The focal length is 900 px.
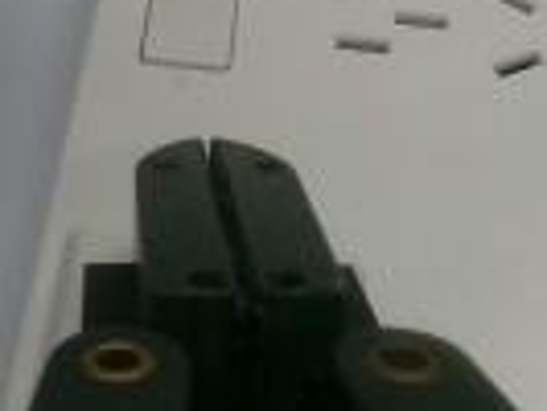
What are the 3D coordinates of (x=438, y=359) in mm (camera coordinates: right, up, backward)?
(13, -12, -76)

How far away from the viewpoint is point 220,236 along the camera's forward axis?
0.287 feet

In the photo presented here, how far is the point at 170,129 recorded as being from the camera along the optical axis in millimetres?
129

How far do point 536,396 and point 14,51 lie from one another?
108mm

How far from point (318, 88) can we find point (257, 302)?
63 millimetres

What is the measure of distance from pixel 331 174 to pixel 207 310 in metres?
0.053

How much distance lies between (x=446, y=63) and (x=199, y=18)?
0.126 feet

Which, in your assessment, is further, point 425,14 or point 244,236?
point 425,14

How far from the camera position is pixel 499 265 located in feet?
0.409

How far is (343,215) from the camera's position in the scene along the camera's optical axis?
125 millimetres

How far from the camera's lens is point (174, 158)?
0.102 m

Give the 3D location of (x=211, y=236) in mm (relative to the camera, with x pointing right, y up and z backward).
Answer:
(-6, -3, -87)

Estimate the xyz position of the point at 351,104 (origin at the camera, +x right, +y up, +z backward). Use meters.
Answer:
(0.011, 0.015, -0.135)

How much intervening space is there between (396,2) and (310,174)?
0.038m

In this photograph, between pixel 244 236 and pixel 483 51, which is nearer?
pixel 244 236

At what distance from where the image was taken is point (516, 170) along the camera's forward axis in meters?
0.133

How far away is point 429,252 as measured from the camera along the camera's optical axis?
12.4cm

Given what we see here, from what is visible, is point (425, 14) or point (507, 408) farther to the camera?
point (425, 14)

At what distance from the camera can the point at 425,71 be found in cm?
14.1

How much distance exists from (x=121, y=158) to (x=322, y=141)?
0.029m

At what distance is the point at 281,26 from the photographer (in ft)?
0.466
